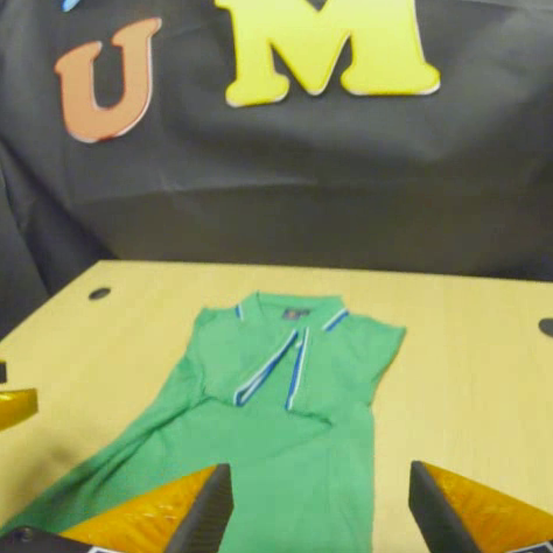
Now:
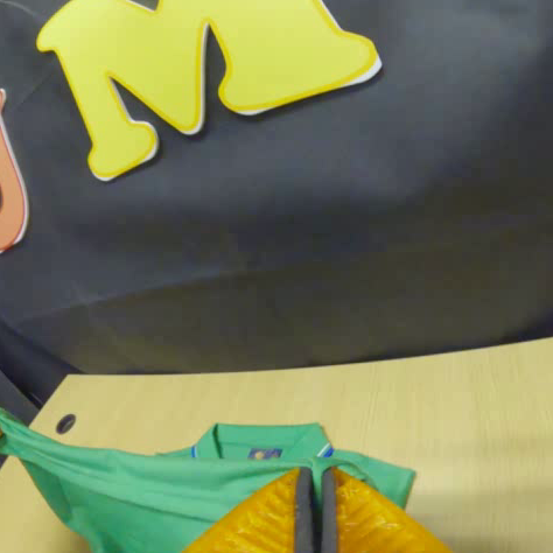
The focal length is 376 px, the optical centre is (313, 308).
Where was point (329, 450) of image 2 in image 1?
[345, 313]
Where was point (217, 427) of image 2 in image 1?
[258, 294]
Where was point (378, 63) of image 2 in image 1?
[438, 86]
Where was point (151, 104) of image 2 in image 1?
[293, 68]
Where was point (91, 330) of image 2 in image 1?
[156, 218]
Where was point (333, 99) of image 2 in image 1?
[405, 98]
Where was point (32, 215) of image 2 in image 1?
[145, 118]
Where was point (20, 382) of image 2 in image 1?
[40, 264]
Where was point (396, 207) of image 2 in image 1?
[422, 166]
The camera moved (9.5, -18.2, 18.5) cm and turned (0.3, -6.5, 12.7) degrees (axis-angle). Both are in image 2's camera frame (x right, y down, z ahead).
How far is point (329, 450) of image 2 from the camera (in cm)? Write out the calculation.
Same point in image 1: (345, 313)
Lens distortion: too large to triangulate
Depth by eye ≈ 37.9 cm
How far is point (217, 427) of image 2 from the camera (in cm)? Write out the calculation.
Same point in image 1: (258, 294)
Lens distortion: too large to triangulate
Depth by eye ≈ 45.5 cm
